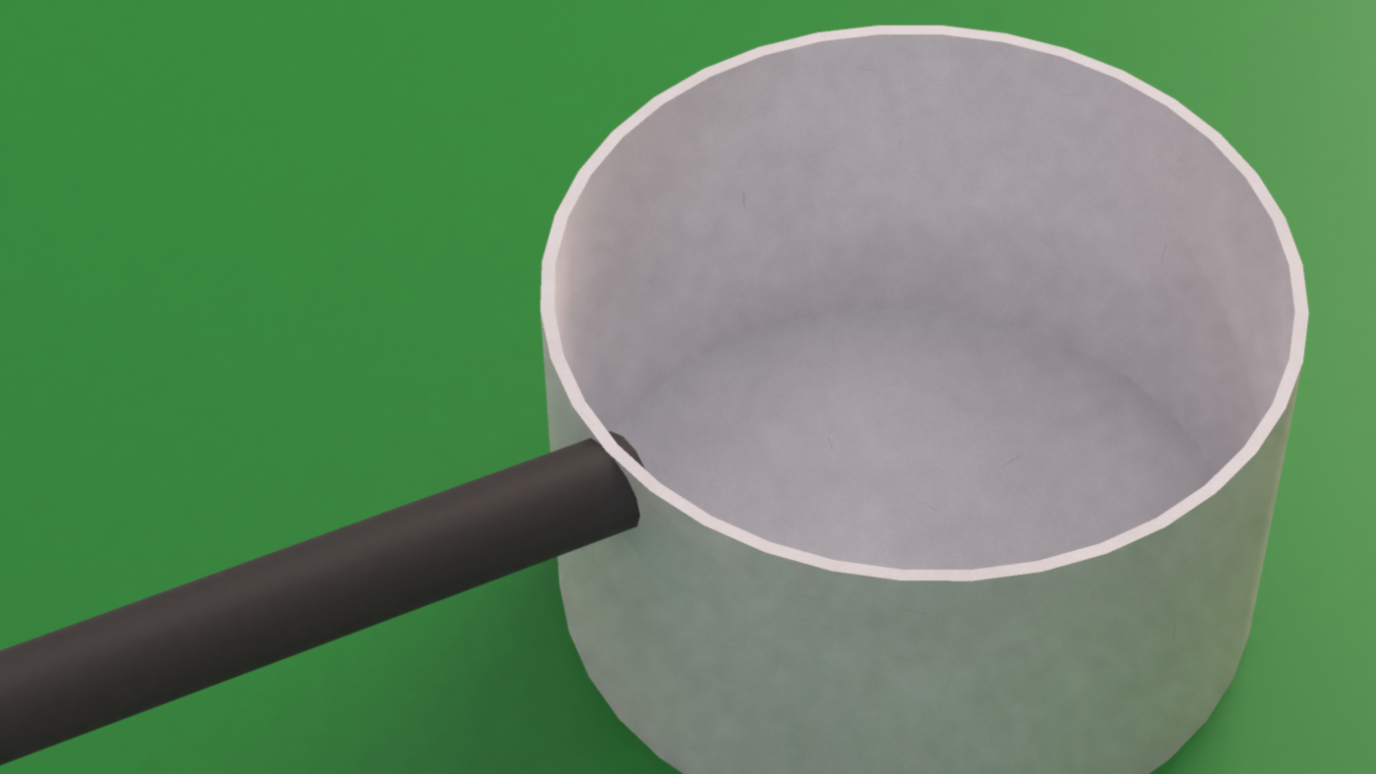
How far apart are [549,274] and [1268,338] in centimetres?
16.6

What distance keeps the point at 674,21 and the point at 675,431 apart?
15.0 centimetres

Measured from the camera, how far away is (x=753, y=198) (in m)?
1.067

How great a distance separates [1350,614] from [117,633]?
1.023ft

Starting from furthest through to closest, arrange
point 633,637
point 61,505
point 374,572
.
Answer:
point 61,505 → point 633,637 → point 374,572

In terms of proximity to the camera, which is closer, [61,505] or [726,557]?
[726,557]

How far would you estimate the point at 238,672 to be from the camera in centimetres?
90.6

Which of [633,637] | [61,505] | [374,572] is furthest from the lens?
[61,505]

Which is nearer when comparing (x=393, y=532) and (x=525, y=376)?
(x=393, y=532)

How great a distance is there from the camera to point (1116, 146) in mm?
1045

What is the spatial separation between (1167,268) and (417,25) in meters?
0.234

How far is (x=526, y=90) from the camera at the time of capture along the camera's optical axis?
116.4cm

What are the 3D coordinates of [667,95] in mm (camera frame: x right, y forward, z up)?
(-5, 1026, 67)

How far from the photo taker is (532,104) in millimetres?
1161

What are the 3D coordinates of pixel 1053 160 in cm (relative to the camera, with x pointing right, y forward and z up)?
(8.7, 105.9, 5.4)

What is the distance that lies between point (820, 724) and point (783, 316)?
0.158 meters

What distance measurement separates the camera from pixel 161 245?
1.126m

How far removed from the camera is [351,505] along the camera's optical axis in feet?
3.502

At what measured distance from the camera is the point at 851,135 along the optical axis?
3.486ft

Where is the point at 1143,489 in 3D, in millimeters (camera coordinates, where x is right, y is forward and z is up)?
(109, 1066, -25)

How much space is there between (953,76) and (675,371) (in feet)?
0.343

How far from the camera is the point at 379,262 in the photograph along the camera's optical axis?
112.2 cm

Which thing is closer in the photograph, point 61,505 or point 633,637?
point 633,637
